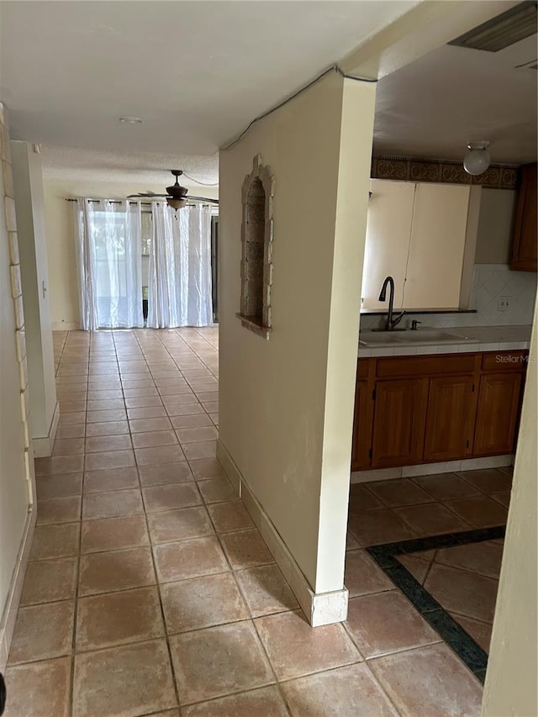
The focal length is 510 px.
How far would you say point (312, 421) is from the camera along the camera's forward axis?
6.43 feet

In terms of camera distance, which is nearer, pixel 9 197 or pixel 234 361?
pixel 9 197

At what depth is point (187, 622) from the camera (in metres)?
2.02

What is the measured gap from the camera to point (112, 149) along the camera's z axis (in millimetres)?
3178

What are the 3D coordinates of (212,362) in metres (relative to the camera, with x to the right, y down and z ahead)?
(-0.69, 0.05, 6.18)

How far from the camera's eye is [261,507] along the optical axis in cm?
261

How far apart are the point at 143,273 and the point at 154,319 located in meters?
0.76

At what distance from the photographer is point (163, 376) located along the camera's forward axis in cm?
554

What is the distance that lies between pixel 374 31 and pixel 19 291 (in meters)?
1.98

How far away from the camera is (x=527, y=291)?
12.8 feet

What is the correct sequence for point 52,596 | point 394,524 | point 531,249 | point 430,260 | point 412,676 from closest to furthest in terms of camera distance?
point 412,676
point 52,596
point 394,524
point 531,249
point 430,260

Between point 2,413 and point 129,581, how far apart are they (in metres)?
0.92

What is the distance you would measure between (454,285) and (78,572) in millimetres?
3912

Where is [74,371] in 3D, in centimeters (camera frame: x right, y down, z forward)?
(-214, 15, 562)

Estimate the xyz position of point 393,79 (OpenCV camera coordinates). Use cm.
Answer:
(48, -107, 195)

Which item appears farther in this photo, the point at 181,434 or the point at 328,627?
the point at 181,434

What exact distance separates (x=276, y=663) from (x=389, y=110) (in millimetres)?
2385

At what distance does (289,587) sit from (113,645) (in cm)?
75

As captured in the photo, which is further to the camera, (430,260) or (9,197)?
(430,260)

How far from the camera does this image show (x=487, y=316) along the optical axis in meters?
3.85

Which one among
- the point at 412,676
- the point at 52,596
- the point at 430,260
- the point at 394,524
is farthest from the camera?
the point at 430,260

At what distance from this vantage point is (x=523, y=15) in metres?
1.39

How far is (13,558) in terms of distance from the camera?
6.77 feet
